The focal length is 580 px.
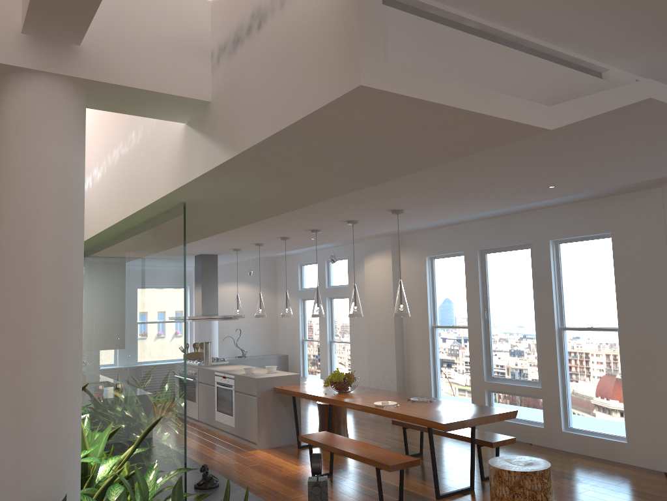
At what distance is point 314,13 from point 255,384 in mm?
5615

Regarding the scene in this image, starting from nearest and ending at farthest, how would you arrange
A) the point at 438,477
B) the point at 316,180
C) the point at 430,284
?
the point at 316,180 < the point at 438,477 < the point at 430,284

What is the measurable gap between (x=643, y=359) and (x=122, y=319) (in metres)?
4.86

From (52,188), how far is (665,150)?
11.0 ft

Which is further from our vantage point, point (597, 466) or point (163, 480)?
point (597, 466)

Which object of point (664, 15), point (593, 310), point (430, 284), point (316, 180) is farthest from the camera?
point (430, 284)

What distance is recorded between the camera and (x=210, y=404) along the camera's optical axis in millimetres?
8051

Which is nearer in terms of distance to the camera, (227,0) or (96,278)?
(227,0)

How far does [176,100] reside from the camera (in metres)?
2.58

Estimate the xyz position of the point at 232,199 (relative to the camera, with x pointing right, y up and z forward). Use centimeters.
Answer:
(-58, 29, 329)

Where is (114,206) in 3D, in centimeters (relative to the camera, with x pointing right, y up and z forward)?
(-155, 31, 409)

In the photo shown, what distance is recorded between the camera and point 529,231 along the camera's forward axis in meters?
6.83

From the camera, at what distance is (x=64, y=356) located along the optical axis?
2.20 m

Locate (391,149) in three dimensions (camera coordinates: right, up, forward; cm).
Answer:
(23, 41, 234)

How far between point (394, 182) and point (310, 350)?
7264 millimetres

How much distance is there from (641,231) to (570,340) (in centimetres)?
144

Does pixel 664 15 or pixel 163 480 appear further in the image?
pixel 163 480

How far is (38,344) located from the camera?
84.4 inches

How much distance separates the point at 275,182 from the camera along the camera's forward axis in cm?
290

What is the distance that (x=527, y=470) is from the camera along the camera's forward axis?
14.0 ft

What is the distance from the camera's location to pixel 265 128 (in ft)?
7.05

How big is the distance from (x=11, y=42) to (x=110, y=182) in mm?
2099

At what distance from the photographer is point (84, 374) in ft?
18.1
